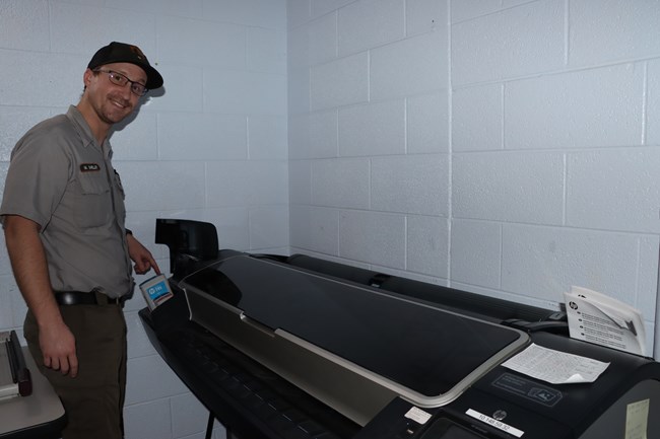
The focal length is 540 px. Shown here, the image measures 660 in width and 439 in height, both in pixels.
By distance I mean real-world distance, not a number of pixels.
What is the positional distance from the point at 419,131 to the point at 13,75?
161cm

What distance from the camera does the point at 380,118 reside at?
7.18 feet

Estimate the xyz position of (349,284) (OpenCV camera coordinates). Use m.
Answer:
(0.06, 0.21, 1.71)

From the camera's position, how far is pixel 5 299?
2145 mm

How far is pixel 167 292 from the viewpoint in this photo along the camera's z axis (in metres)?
2.14

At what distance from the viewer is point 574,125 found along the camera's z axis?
5.00ft

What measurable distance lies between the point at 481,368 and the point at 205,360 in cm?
85

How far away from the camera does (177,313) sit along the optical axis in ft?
6.59

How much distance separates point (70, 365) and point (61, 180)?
1.88 ft

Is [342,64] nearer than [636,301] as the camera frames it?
No

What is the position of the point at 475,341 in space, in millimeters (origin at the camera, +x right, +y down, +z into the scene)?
(326, 273, 1205)

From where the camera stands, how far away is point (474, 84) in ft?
5.89

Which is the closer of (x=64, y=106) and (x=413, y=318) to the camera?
(x=413, y=318)

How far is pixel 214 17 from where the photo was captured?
2545 mm

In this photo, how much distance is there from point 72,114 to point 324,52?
115 cm

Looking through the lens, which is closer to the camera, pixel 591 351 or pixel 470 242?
pixel 591 351

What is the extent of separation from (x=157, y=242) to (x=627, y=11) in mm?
1907

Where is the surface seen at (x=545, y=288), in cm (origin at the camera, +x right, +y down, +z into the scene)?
(65, 21, 162)

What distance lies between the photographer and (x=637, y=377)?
101 centimetres

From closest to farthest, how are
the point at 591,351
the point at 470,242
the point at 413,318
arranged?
the point at 591,351
the point at 413,318
the point at 470,242

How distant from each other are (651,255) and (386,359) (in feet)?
2.48

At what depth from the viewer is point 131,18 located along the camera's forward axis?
2332 millimetres

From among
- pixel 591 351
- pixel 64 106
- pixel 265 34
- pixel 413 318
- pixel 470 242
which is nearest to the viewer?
pixel 591 351
